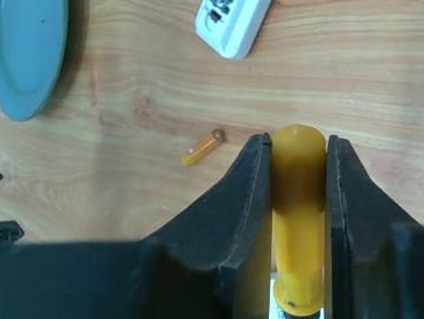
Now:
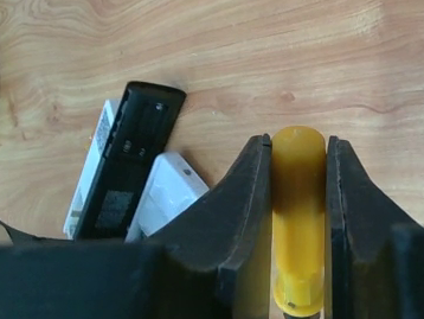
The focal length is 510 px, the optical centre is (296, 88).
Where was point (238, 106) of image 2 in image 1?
[400, 177]
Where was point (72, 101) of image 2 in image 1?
[172, 102]
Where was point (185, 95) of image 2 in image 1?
hidden
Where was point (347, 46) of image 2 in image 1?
out of view
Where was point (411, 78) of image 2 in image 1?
out of view
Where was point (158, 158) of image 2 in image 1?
hidden
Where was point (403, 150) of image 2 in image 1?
out of view
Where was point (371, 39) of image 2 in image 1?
out of view
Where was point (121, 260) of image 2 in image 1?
on the gripper
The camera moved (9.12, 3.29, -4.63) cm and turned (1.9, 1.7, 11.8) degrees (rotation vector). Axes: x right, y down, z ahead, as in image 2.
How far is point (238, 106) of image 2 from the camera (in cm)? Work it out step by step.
Same point in image 1: (400, 177)
Lens distortion: small
Corrected for the turn = (400, 177) rotated by (-1.9, -1.7, -11.8) degrees = (403, 172)
Parallax in x = 403 − 238 = 165 px
Pixels from centre = 403 − 296 = 107 px
Depth = (focal length × move right − pixels from centre × move ahead) / parallax = (510 × 9.12 − 107 × (-4.63)) / 165 = (4651.2 − (-495.41)) / 165 = 5146.61 / 165 = 31.2 cm
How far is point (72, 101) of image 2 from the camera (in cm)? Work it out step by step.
Same point in image 1: (172, 102)
Lens distortion: small
Corrected for the turn = (172, 102) rotated by (-1.9, -1.7, -11.8) degrees = (163, 146)
Parallax in x = 163 − 72 = 91 px
Pixels from centre = 163 − 296 = -133 px
Depth = (focal length × move right − pixels from centre × move ahead) / parallax = (510 × 9.12 − (-133) × (-4.63)) / 91 = (4651.2 − 615.79) / 91 = 4035.41 / 91 = 44.3 cm
